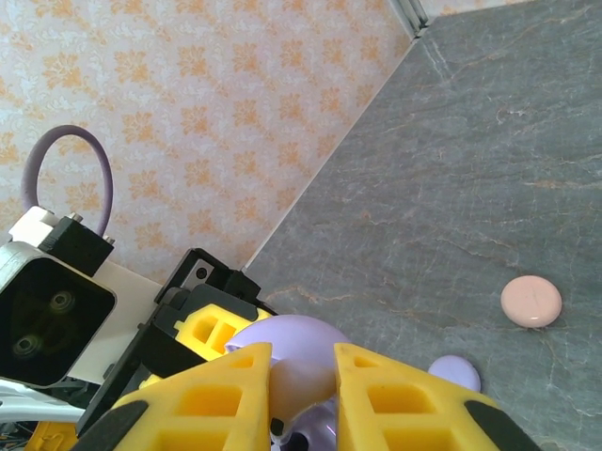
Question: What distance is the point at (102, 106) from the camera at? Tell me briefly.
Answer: From where the picture was taken, the point at (102, 106) is about 22.2 inches away.

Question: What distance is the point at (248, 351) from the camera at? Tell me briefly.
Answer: From where the picture was taken, the point at (248, 351) is about 3.3 inches away.

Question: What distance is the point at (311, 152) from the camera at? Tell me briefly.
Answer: From where the picture was taken, the point at (311, 152) is about 30.8 inches away.

